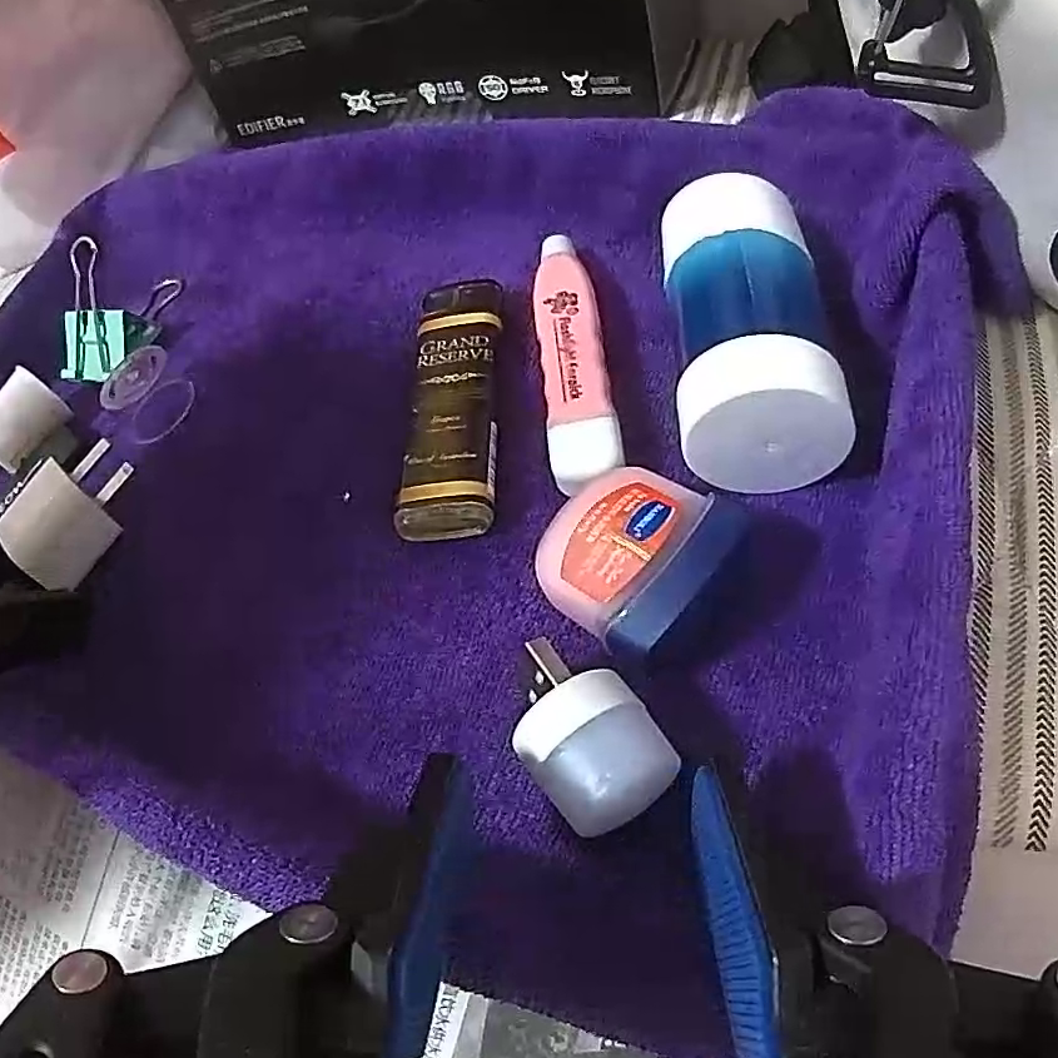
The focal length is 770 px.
Adding atmospheric haze in post, where far objects fade toward gray, which of the dark bottle at (455, 407) or the small white USB adapter at (599, 746) would keep more of its original color?
the small white USB adapter

If a background remover erased everything farther away than the nearer of the dark bottle at (455, 407) and the small white USB adapter at (599, 746), would the dark bottle at (455, 407) be erased?
yes

